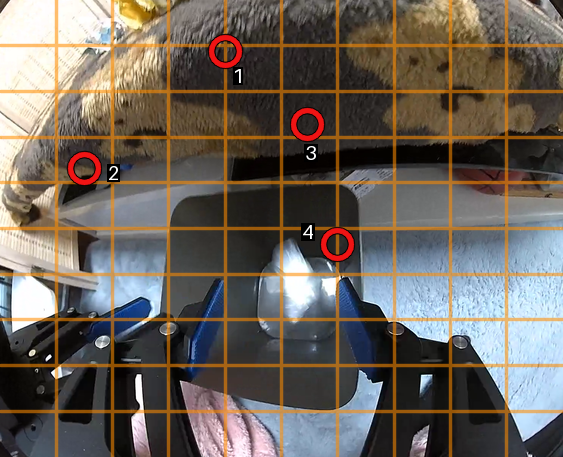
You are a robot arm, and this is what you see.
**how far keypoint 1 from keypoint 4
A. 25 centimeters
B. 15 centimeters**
B

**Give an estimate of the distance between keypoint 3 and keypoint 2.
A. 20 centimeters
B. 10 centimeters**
A

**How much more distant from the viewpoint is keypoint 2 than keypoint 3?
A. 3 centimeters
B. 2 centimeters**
A

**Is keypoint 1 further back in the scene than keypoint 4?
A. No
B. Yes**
A

